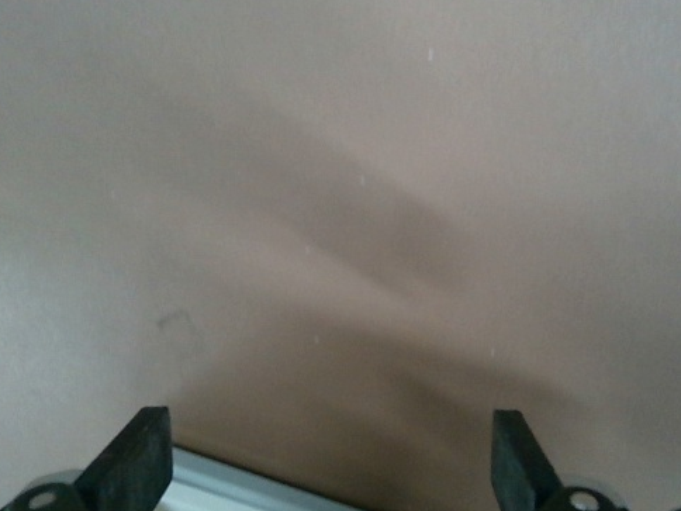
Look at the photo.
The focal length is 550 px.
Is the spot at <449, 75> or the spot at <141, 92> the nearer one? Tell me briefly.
the spot at <449, 75>
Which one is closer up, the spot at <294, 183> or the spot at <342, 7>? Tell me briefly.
I'd say the spot at <342, 7>.
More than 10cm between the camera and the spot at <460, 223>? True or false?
True.
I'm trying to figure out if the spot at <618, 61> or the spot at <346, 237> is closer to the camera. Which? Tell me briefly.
the spot at <618, 61>
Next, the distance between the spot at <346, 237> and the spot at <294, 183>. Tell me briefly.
Roughly 3.2cm.
